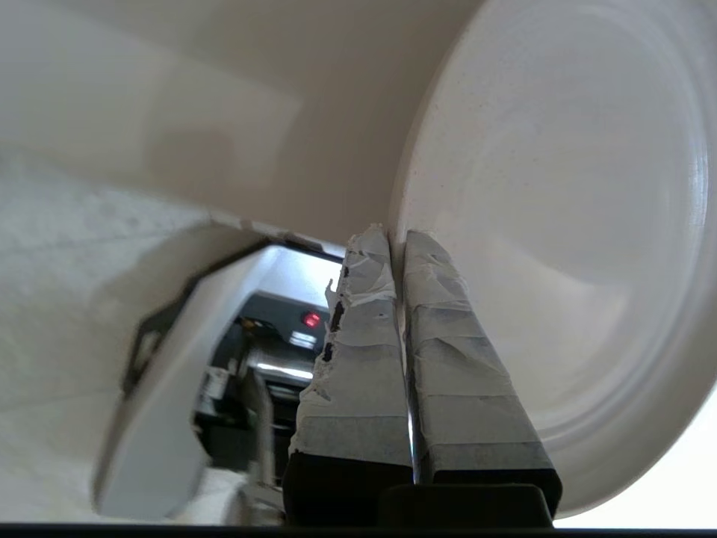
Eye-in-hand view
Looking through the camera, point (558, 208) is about 195 millimetres away.
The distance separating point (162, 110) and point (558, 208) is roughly 157 millimetres.
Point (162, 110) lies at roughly 180 millimetres from the camera.
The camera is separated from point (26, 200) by 938 millimetres.
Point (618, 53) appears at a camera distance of 184 millimetres.
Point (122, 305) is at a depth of 1034 millimetres.
